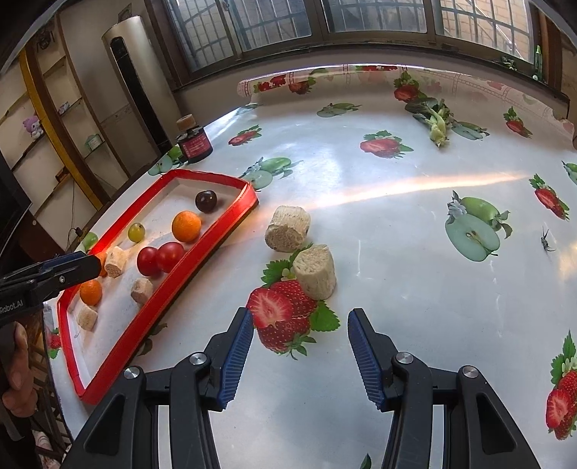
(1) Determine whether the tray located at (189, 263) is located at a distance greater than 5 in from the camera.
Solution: Yes.
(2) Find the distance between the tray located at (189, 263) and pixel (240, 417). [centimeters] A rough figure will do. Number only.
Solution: 14
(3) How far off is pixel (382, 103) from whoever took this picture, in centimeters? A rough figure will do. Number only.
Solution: 42
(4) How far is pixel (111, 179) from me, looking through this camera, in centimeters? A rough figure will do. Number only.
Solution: 162
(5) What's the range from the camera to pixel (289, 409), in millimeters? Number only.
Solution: 120
